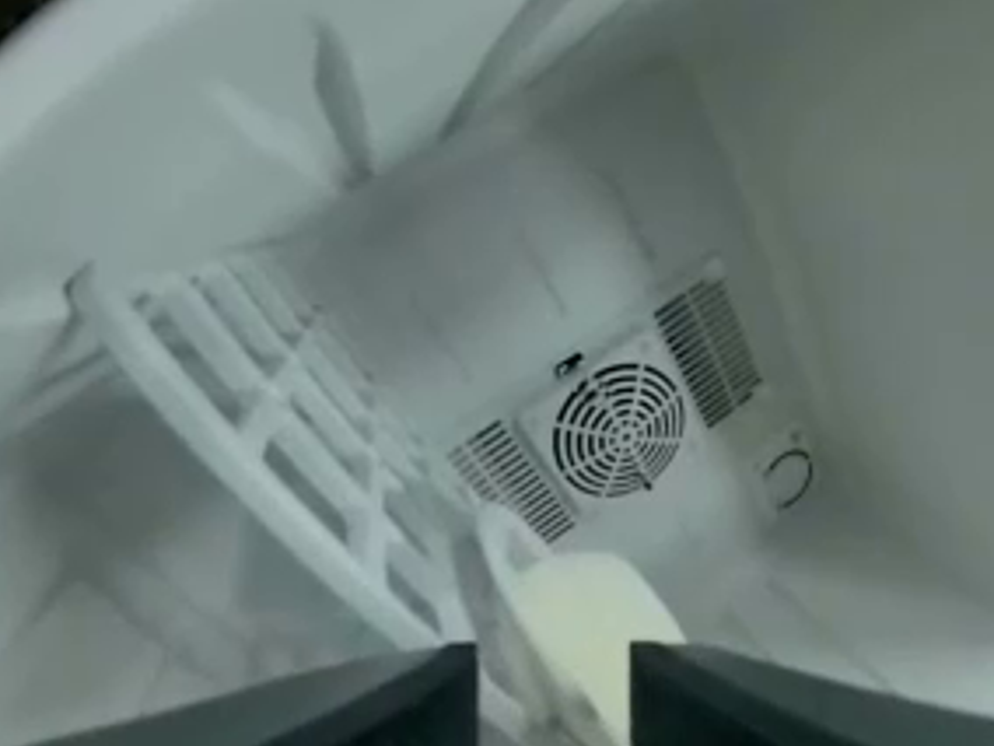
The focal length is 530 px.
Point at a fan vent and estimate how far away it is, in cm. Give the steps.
Position in the image: (617, 436)
Endpoints: (588, 491), (651, 365)
Size in pixels = sqrt((651 - 588)**2 + (491 - 365)**2) = 141 px
Real size ~ 7.9 cm
Distance from the camera = focal length * real size / size in pixels = 530 * 7.9 / 141 = 29.7 cm
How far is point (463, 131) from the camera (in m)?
0.221
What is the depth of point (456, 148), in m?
0.223
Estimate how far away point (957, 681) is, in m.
0.234
